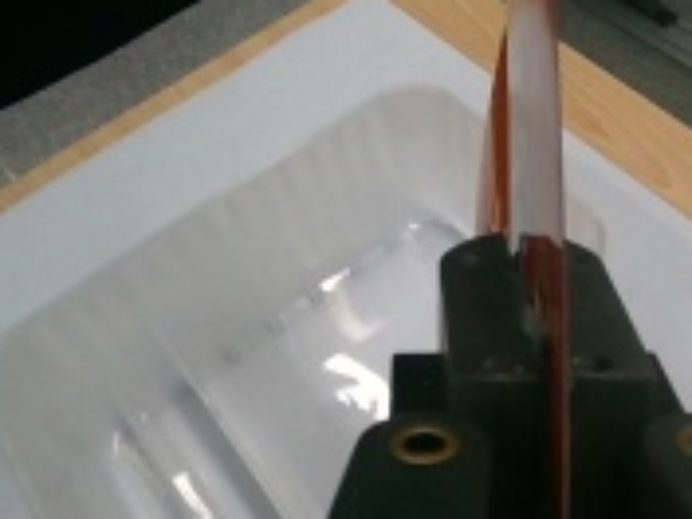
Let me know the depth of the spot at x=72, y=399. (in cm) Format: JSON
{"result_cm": 39.6}
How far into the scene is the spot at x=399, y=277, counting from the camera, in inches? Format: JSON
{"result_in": 17.7}
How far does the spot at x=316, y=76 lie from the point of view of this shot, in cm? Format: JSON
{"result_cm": 54.6}
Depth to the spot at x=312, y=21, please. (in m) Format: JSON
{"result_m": 0.578}
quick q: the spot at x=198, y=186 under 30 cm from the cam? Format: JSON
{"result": false}
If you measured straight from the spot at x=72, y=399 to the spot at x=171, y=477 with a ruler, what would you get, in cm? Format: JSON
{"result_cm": 5.8}
